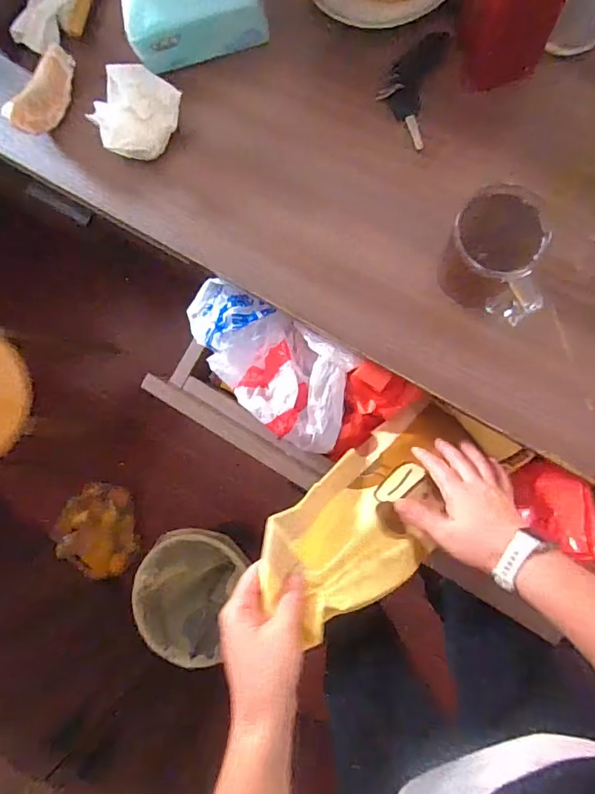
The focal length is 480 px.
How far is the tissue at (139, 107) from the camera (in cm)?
51.8
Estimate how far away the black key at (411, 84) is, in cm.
49.4
